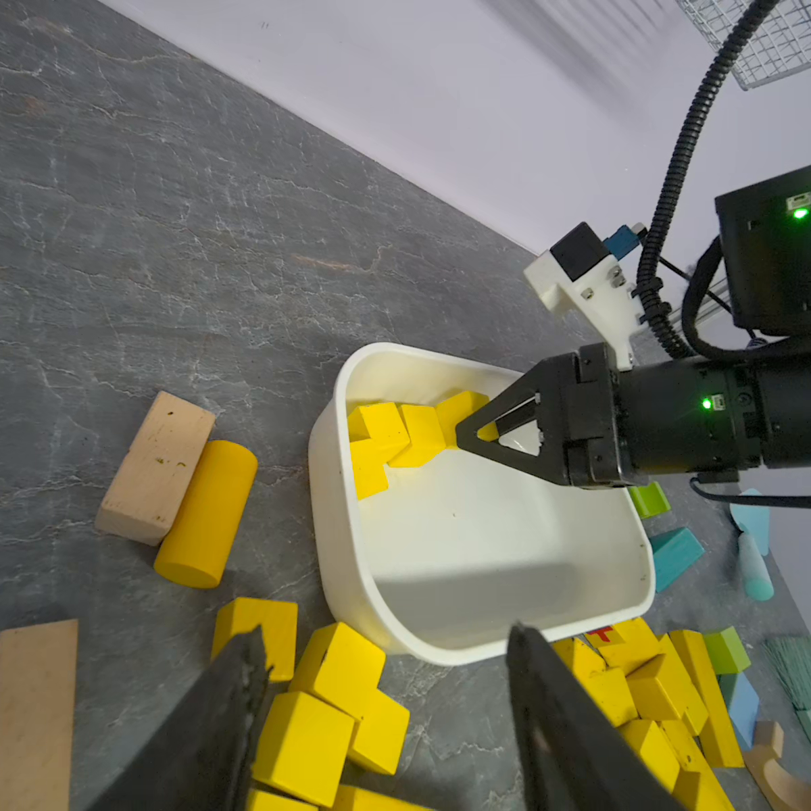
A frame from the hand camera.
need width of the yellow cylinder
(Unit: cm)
2.7 centimetres
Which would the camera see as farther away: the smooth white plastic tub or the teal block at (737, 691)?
the teal block
